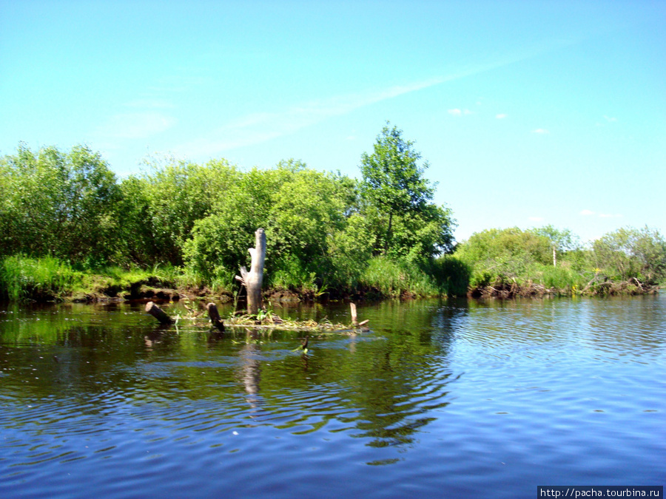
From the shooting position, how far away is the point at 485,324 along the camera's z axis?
21.8 metres

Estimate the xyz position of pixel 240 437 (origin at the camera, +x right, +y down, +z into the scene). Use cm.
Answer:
(-123, 251, 684)

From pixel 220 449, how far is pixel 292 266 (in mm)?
24707

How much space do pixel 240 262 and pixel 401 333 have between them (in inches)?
544

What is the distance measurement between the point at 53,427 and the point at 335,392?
4555 mm

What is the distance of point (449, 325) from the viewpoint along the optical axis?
20953 mm

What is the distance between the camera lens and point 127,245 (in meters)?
34.5

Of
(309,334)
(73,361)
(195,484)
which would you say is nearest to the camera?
(195,484)

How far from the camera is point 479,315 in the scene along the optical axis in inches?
1031

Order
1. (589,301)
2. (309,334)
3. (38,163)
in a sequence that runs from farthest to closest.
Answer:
(589,301), (38,163), (309,334)

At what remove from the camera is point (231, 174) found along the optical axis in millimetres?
35000

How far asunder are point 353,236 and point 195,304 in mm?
11756

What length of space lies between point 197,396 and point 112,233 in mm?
26451

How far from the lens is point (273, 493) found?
17.5ft

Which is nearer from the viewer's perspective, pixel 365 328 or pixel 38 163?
pixel 365 328

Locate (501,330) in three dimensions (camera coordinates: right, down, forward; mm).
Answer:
(6478, 3104, 19672)

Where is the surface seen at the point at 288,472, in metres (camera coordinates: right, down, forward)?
(-0.51, 2.54, 5.83)

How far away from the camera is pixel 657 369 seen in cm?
1229

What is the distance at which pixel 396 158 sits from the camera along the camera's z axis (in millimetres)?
43969

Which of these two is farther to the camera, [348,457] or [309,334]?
[309,334]

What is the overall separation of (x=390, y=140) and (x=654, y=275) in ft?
108

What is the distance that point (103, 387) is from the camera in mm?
9148

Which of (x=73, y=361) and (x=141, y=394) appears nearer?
(x=141, y=394)
